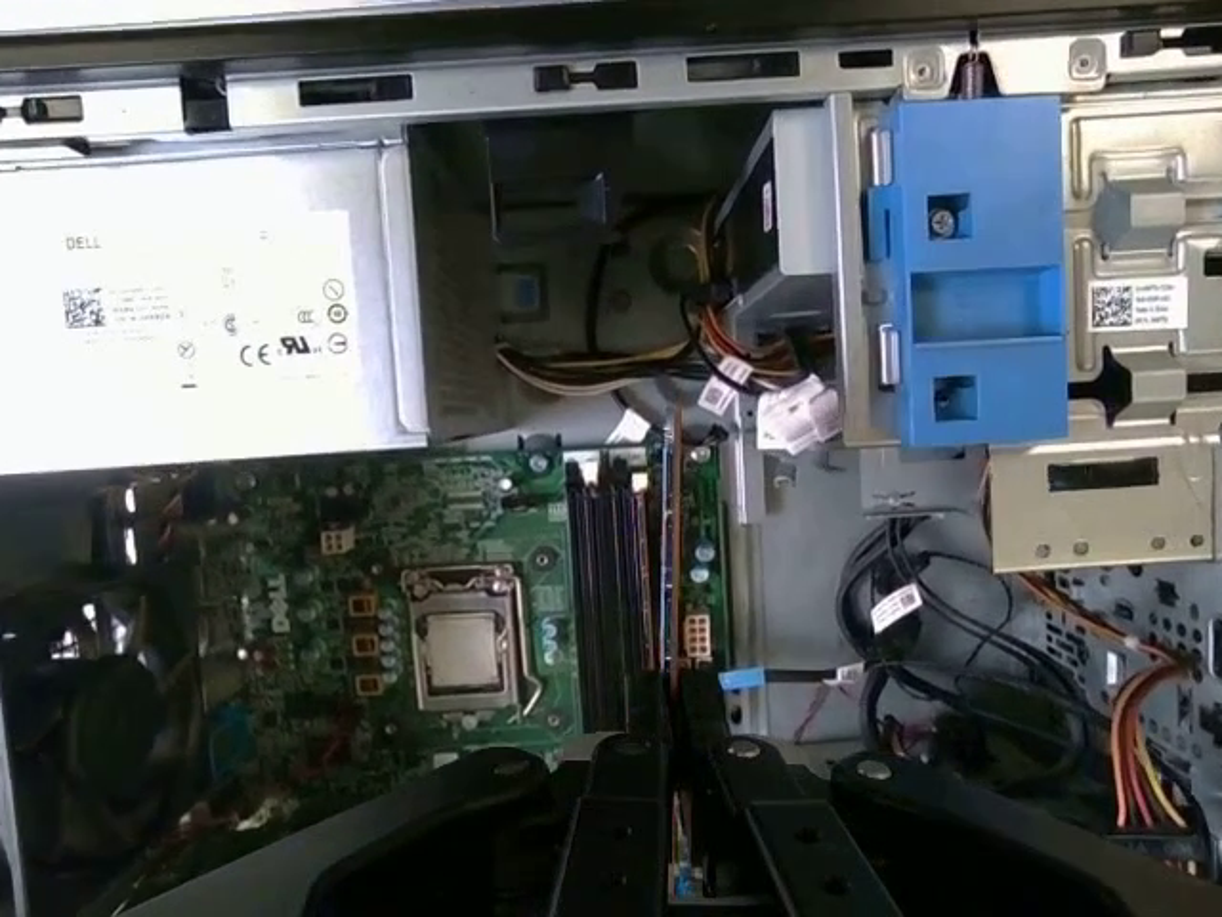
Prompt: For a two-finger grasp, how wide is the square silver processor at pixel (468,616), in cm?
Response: 5.1 cm

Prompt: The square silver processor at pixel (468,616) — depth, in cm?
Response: 33.6 cm

